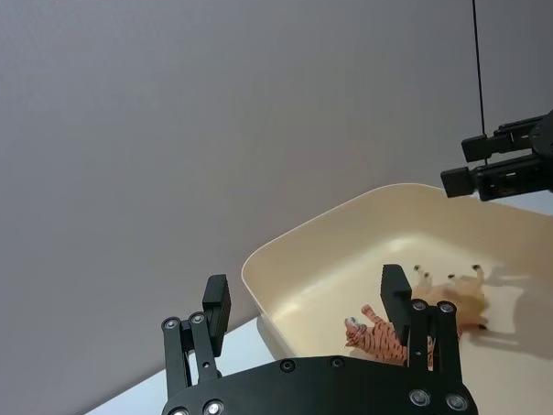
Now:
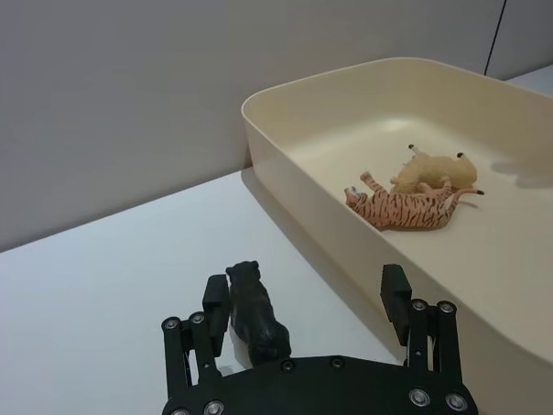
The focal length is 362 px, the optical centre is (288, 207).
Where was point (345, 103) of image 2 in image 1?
[345, 236]
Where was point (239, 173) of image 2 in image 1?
[255, 322]
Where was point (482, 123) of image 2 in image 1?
[479, 235]
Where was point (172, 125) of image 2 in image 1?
[185, 295]
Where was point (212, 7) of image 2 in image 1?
[202, 197]
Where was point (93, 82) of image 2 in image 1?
[113, 279]
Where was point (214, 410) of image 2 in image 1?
on the gripper
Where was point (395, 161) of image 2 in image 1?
hidden
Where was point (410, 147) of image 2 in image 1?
[416, 268]
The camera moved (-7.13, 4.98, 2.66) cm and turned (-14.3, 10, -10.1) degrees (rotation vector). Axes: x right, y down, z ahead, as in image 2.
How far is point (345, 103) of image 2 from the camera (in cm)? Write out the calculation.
Match in image 1: (345, 236)
Lens distortion: small
Corrected for the turn = (345, 236) rotated by (14.3, -10, 10.1) degrees = (284, 149)
Disparity in x = 284 - 345 = -61 px
Pixels from centre = 284 - 288 = -4 px
Depth = (focal length × move right - pixels from centre × move ahead) / disparity = (362 × (-7.13) - (-4) × 2.66) / (-61) = (-2581.06 - (-10.64)) / (-61) = -2570.42 / (-61) = 42.1 cm
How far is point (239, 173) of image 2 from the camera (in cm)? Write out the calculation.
Match in image 1: (255, 322)
Lens distortion: small
Corrected for the turn = (255, 322) rotated by (14.3, -10, 10.1) degrees = (181, 218)
Disparity in x = 181 - 239 = -58 px
Pixels from centre = 181 - 288 = -107 px
Depth = (focal length × move right - pixels from centre × move ahead) / disparity = (362 × (-7.13) - (-107) × 2.66) / (-58) = (-2581.06 - (-284.62)) / (-58) = -2296.44 / (-58) = 39.6 cm
